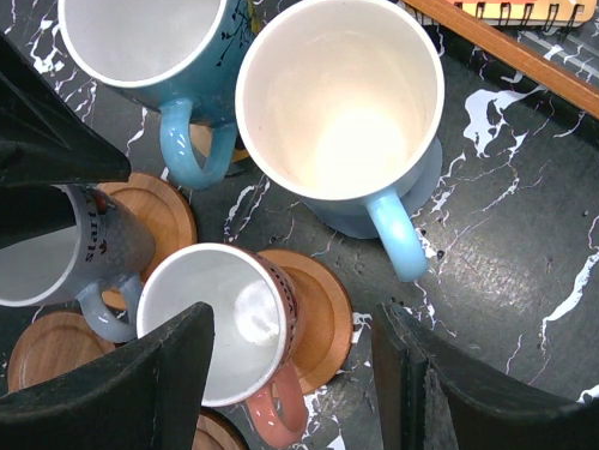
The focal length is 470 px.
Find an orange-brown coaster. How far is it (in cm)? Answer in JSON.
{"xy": [322, 349], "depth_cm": 27.8}
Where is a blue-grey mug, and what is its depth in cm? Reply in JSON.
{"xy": [161, 31], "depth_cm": 25.5}
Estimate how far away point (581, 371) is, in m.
0.257
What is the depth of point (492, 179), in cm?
27.1
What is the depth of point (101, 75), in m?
0.204
